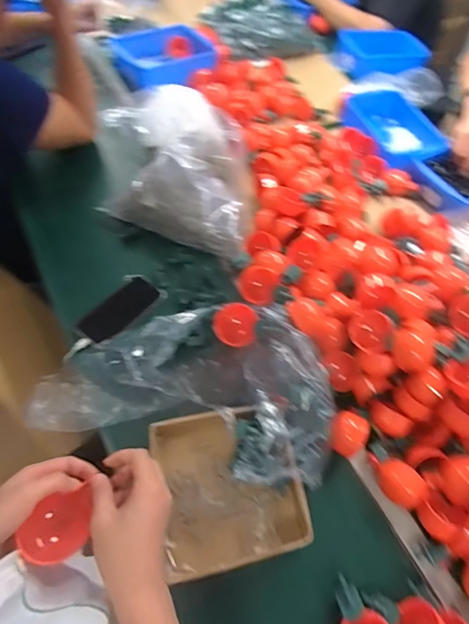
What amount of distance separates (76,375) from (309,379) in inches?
13.93

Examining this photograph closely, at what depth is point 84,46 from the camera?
3.555ft

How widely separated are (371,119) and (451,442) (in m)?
0.874

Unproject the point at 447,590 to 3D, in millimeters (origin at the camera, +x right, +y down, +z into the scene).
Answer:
(280, 365, 522)

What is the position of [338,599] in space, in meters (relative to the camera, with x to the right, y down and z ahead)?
(0.134, 0.363, 0.517)

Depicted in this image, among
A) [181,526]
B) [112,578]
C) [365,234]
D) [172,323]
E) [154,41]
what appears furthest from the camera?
[154,41]

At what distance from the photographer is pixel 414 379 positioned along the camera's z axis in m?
0.593

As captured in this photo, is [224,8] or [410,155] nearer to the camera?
[410,155]

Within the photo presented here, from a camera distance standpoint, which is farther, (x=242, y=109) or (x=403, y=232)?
(x=242, y=109)

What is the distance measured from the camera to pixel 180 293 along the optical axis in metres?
0.736

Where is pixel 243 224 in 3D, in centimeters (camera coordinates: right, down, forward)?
(2.2, -20.0, 91.5)

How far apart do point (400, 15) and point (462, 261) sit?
0.994 meters

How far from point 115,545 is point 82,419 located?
0.287 metres

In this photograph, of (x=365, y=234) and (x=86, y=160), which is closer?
(x=365, y=234)

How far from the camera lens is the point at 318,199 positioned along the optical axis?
0.811 metres

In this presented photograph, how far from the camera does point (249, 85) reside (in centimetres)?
103.6

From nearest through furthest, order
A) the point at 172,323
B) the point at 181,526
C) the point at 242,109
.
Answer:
the point at 181,526 → the point at 172,323 → the point at 242,109

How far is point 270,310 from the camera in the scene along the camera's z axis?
65.0 centimetres

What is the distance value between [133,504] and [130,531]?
0.072ft

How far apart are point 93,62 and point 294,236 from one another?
0.805 meters

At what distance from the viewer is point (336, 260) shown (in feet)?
2.368

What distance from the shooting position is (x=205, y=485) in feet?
1.900

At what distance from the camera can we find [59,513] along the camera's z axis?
424mm
